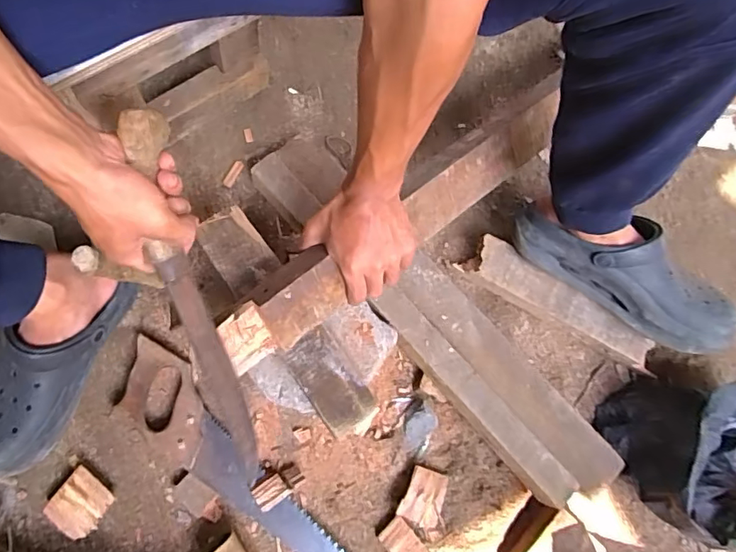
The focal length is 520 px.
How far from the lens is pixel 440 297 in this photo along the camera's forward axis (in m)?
0.68

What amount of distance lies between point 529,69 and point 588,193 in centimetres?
40.4

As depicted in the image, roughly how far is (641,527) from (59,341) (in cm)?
70.6

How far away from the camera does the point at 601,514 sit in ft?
2.25

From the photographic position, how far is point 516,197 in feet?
2.57

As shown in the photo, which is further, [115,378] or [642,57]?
[115,378]

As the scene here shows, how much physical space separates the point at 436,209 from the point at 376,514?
0.38 meters

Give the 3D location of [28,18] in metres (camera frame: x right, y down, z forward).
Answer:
(-0.245, -0.185, 0.335)

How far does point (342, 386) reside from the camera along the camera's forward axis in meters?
0.57

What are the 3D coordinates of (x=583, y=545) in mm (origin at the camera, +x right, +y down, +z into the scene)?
(233, 292, 652)

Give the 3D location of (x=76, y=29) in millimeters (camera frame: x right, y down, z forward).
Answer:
(-215, -181, 346)

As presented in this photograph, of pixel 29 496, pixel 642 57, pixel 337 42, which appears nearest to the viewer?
pixel 642 57

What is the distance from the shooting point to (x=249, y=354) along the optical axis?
53.4cm

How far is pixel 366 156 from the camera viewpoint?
452 millimetres

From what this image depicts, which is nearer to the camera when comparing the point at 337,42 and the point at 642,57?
the point at 642,57

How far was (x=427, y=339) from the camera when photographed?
65.2 cm

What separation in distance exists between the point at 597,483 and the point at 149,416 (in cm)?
52.8

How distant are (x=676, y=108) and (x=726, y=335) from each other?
1.228 feet

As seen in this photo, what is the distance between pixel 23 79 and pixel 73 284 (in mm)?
288

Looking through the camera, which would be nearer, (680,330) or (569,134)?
(569,134)

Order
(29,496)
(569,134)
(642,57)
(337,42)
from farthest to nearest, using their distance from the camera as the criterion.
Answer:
(337,42) → (29,496) → (569,134) → (642,57)

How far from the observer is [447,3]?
29.2 cm

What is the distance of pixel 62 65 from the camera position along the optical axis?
14.11 inches
